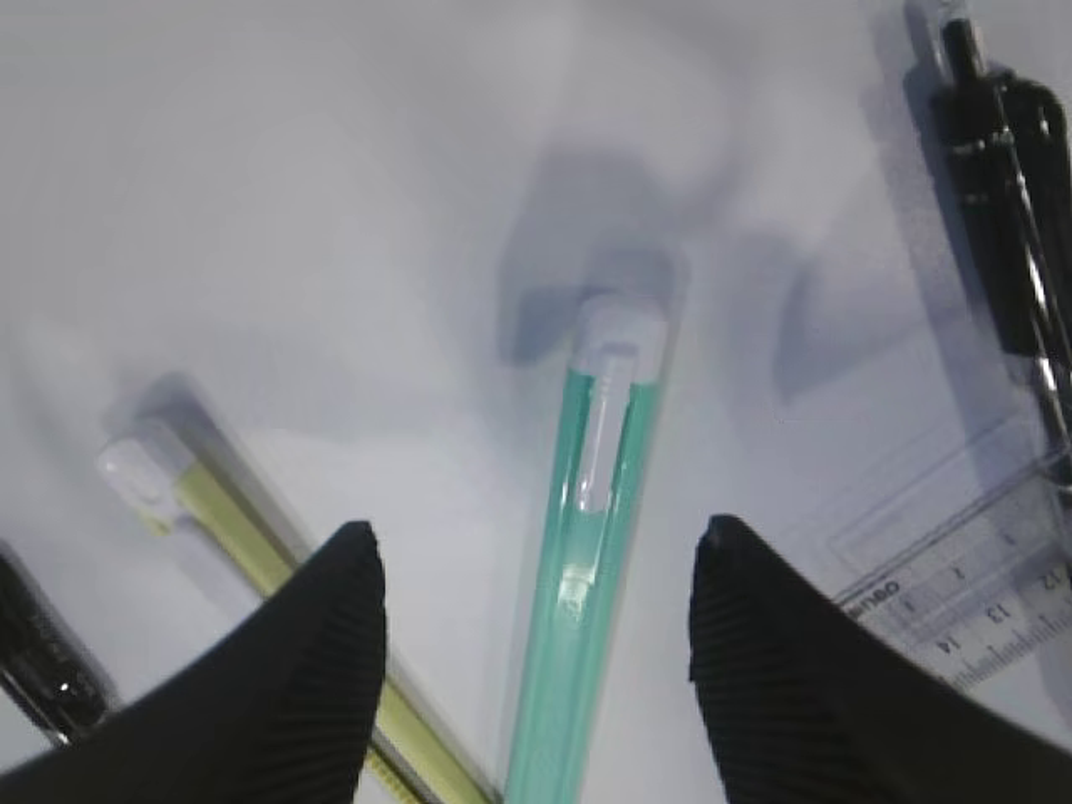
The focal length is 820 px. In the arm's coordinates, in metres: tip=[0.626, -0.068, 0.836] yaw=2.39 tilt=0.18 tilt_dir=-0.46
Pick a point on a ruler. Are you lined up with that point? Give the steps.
Ruler: pixel (972, 587)
Going straight down, the gripper lands at: (555, 444)
Error right in the picture: about 0.074 m
Error up in the picture: about -0.020 m
Picture right, in the arm's axes = (cos(yaw), sin(yaw)) = (cos(2.39), sin(2.39)) = (-0.731, 0.683)
Picture up, in the arm's axes = (-sin(yaw), cos(yaw)) = (-0.683, -0.731)
Move = error right * picture right + error up * picture up = 0.074 * (-0.731, 0.683) + (-0.020) * (-0.683, -0.731) = (-0.040, 0.065) m
Target = tip + move = (0.626, -0.068) + (-0.040, 0.065) = (0.586, -0.003) m
Length of the move = sqrt((-0.040)^2 + 0.065^2) = 0.076 m
Lined up (within 0.02 m)? 0.076 >= 0.02, so no
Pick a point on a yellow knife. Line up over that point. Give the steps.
Yellow knife: pixel (237, 511)
Going straight down, the gripper lands at: (555, 444)
Error right in the picture: about -0.064 m
Error up in the picture: about -0.023 m
Picture right, in the arm's axes = (cos(yaw), sin(yaw)) = (cos(2.39), sin(2.39)) = (-0.731, 0.683)
Picture up, in the arm's axes = (-sin(yaw), cos(yaw)) = (-0.683, -0.731)
Move = error right * picture right + error up * picture up = -0.064 * (-0.731, 0.683) + (-0.023) * (-0.683, -0.731) = (0.062, -0.027) m
Target = tip + move = (0.626, -0.068) + (0.062, -0.027) = (0.688, -0.095) m
Length of the move = sqrt(0.062^2 + (-0.027)^2) = 0.068 m
Lined up to begin with (within 0.02 m)? 0.068 >= 0.02, so no
